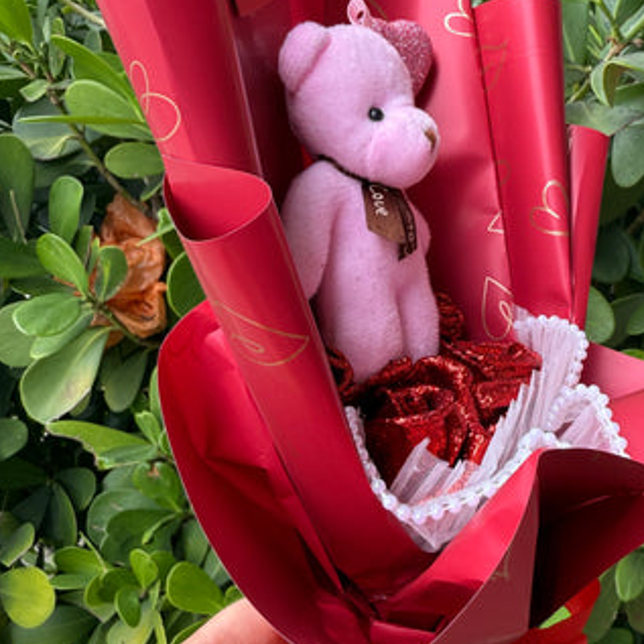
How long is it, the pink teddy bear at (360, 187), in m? 0.113
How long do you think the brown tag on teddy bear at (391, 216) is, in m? 0.025
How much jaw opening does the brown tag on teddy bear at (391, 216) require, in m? 0.014
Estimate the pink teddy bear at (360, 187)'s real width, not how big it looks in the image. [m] 0.044
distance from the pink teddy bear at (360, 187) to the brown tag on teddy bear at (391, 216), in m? 0.013
